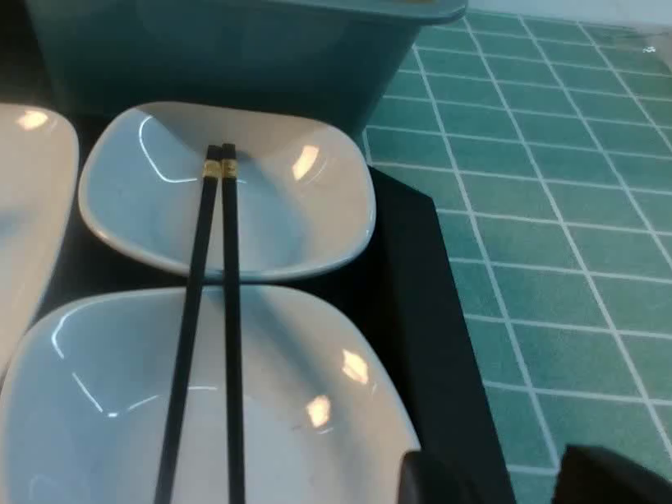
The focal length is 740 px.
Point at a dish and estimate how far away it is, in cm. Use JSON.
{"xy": [307, 194], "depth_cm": 35.6}
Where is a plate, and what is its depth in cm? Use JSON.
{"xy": [329, 434], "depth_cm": 26.2}
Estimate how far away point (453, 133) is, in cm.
44.8
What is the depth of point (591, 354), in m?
0.322
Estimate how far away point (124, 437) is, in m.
0.258
